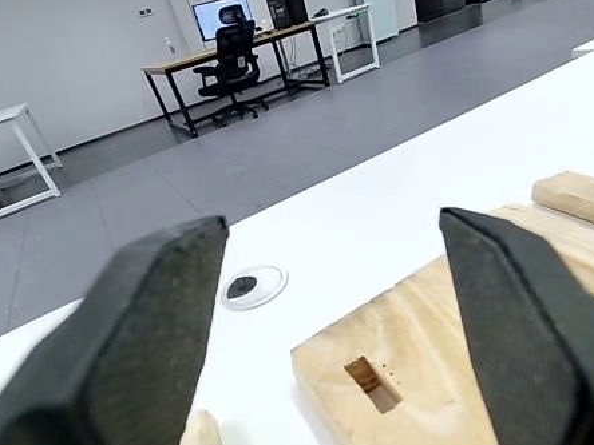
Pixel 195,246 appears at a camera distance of 0.083 m.
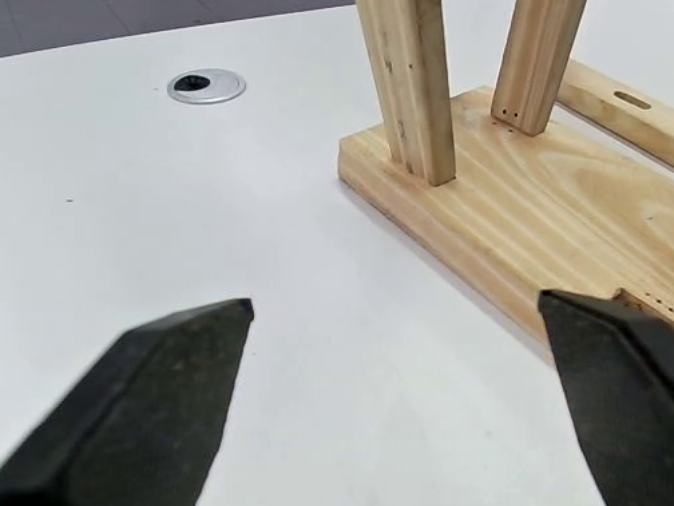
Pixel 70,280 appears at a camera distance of 0.209 m.
